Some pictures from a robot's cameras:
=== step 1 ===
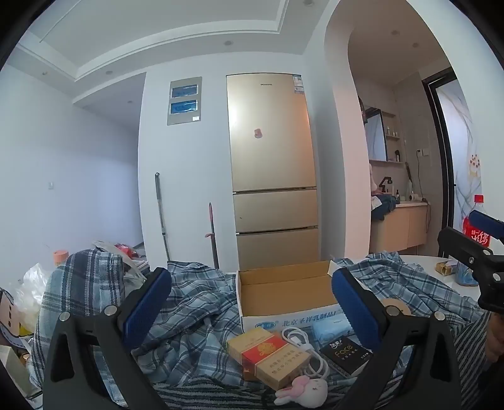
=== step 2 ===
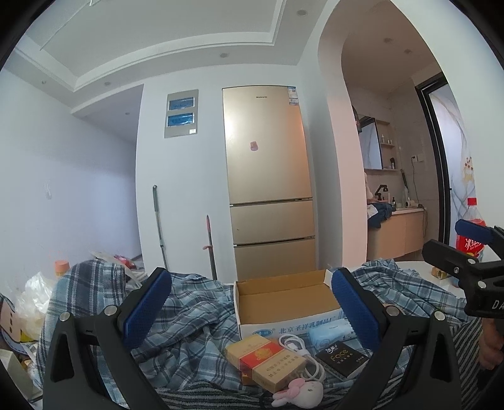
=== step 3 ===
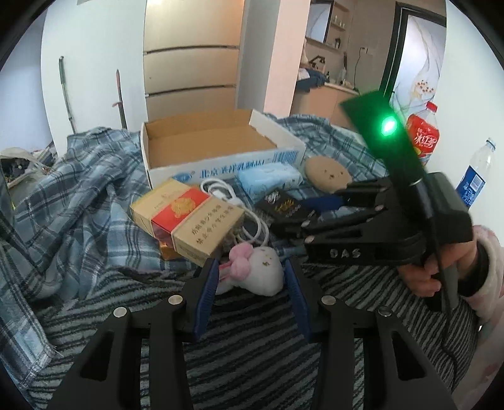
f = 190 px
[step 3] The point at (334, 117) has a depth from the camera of 1.51m.
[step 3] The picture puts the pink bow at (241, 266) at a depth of 0.11m.
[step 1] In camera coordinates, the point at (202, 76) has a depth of 1.52m.
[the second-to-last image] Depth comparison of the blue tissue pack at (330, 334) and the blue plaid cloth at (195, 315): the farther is the blue plaid cloth.
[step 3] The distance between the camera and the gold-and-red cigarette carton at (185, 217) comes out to 0.15m.
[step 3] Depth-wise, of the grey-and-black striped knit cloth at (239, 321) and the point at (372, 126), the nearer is the point at (372, 126).
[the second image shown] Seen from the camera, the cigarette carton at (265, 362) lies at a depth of 0.17m.
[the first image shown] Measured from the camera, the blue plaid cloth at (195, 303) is 0.33m away.
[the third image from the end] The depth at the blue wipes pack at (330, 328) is 0.23m.
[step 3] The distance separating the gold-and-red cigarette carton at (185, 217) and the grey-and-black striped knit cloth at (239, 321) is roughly 0.09m.
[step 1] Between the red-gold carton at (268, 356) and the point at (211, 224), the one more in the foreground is the red-gold carton at (268, 356).
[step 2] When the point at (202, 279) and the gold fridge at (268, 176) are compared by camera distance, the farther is the gold fridge at (268, 176).
